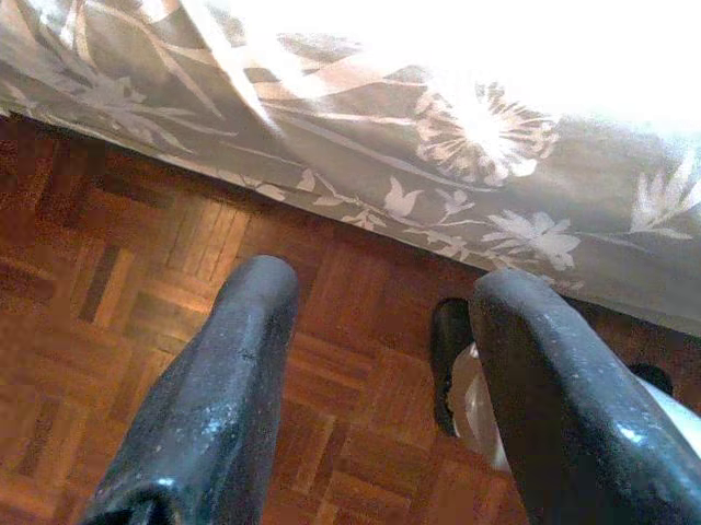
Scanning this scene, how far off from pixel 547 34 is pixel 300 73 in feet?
0.47

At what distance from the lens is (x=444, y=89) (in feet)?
0.85

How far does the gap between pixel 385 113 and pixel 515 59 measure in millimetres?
80

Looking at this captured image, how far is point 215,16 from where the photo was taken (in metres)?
0.26

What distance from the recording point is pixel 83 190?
723 millimetres

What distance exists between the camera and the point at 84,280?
28.27 inches

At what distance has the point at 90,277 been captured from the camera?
2.356 ft

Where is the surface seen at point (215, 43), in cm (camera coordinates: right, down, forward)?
(-8.2, -13.3, 26.4)

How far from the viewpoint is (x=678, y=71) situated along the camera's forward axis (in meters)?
0.25

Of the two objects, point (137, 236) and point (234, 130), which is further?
point (137, 236)

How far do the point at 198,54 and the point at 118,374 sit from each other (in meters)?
0.61

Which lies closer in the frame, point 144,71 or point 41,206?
point 144,71

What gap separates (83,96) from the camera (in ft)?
1.10

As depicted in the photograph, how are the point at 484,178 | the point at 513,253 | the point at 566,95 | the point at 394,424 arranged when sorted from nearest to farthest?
the point at 566,95 < the point at 484,178 < the point at 513,253 < the point at 394,424

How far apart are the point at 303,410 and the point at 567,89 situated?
59.5 centimetres

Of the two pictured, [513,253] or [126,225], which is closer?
[513,253]

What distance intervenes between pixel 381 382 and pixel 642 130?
539mm

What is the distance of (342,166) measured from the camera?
1.034 feet

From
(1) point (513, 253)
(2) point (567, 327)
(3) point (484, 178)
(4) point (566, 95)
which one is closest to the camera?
(2) point (567, 327)

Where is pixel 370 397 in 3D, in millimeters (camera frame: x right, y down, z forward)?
(30, 214, 703)

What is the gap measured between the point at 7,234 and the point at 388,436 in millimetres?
703

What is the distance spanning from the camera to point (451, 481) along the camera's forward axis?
70.4 centimetres

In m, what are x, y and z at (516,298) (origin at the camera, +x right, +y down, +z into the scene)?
(0.032, 0.007, 0.086)
